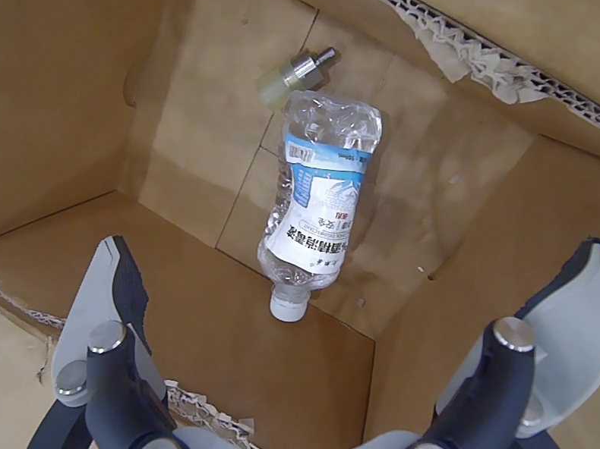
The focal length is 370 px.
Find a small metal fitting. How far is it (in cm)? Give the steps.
Position in the image: (295, 76)
Edge pixels: (261, 98), (335, 50)
Apparent size = √((335 - 261)² + (98 - 50)²) = 88 px
True size ≈ 6.6 cm
Depth = focal length × true size / apparent size = 370 × 6.6 / 88 = 27.8 cm
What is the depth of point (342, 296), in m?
0.324
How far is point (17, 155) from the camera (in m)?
0.236
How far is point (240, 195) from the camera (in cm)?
32.9
